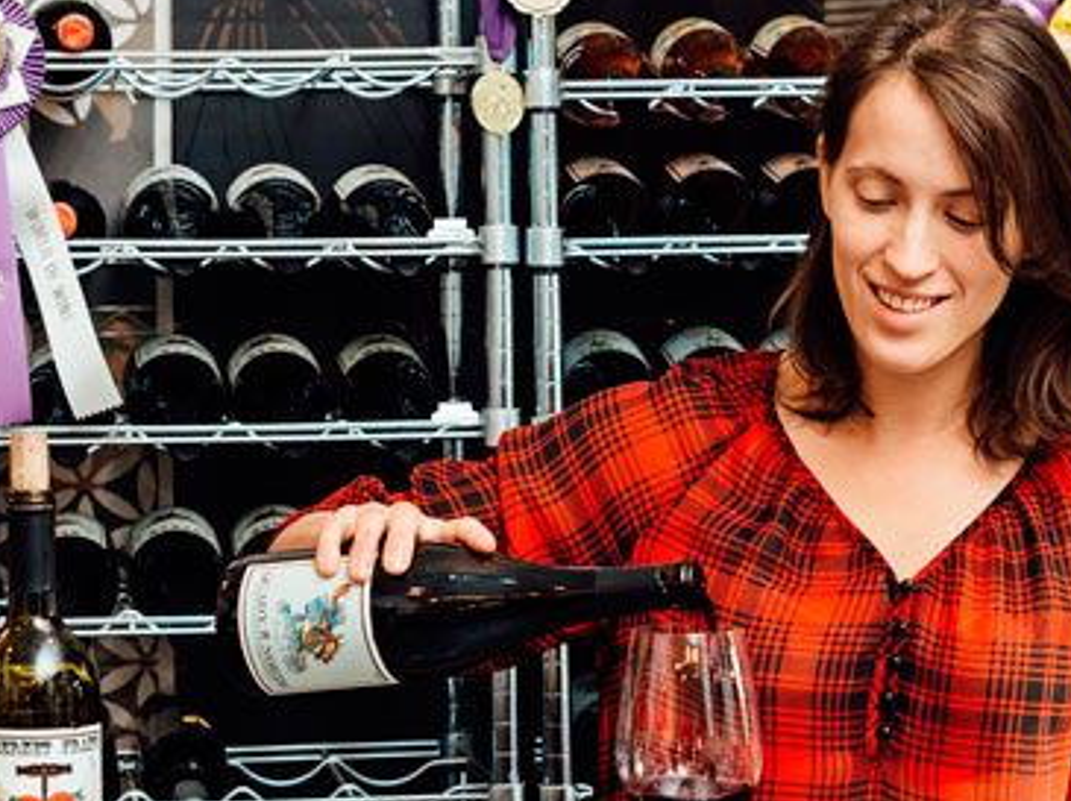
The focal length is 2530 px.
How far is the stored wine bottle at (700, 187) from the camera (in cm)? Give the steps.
Endpoints: (660, 192), (752, 193)
Physical span ~ 13.4 cm
Span in pixels = sqrt((752 - 660)**2 + (193 - 192)**2) = 92 px
Depth = focal length * physical span / span in pixels = 2530 * 13.4 / 92 = 368.5 cm
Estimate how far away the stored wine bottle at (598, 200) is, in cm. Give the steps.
Endpoints: (560, 195), (647, 195)
Physical span ~ 12.8 cm
Span in pixels = 647 - 560 = 87 px
Depth = focal length * physical span / span in pixels = 2530 * 12.8 / 87 = 372.2 cm
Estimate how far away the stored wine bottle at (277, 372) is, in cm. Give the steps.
Endpoints: (225, 377), (325, 377)
Physical span ~ 14.6 cm
Span in pixels = 325 - 225 = 100 px
Depth = focal length * physical span / span in pixels = 2530 * 14.6 / 100 = 369.4 cm
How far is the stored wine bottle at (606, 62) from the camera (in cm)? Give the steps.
Endpoints: (600, 20), (600, 127)
Physical span ~ 15.8 cm
Span in pixels = 127 - 20 = 107 px
Depth = focal length * physical span / span in pixels = 2530 * 15.8 / 107 = 373.6 cm
